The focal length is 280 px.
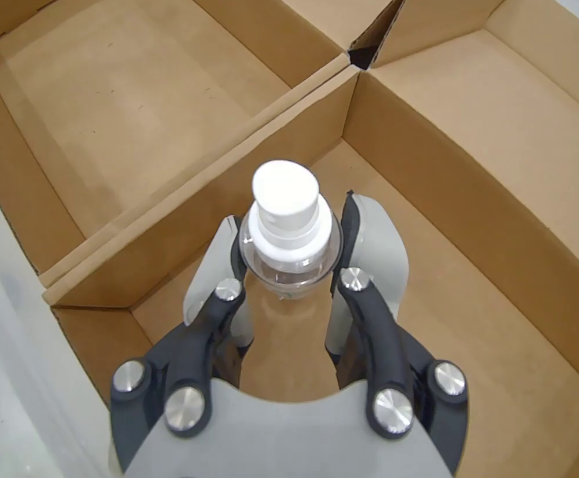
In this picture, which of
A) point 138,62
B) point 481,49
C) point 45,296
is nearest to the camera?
point 45,296

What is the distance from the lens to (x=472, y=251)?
188 mm

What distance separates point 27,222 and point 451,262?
27.0cm

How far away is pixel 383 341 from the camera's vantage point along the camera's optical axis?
0.236ft

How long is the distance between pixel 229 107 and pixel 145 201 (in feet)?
0.411

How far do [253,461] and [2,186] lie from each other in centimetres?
20.2

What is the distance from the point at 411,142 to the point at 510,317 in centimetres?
14.3

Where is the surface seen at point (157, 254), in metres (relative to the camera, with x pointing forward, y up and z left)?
(0.165, -0.009, 0.079)

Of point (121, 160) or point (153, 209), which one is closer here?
point (153, 209)

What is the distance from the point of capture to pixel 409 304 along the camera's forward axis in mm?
190

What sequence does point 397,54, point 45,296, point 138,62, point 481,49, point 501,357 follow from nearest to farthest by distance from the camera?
point 45,296
point 397,54
point 501,357
point 481,49
point 138,62

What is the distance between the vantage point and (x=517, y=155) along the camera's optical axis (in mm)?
152

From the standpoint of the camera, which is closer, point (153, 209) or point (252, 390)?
point (153, 209)

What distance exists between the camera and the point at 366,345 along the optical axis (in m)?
0.073

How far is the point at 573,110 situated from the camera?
205mm

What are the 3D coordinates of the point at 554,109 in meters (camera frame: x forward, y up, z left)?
(0.194, 0.102, -0.212)

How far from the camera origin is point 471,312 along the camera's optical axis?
7.39 inches

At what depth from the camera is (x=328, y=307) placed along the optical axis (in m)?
0.191

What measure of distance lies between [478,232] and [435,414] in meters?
0.147

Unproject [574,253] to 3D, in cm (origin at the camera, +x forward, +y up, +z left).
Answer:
(12.9, -0.8, -14.6)

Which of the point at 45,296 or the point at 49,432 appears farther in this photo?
the point at 49,432

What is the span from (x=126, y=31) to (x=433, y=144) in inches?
11.68

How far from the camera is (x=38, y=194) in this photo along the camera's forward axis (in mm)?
187
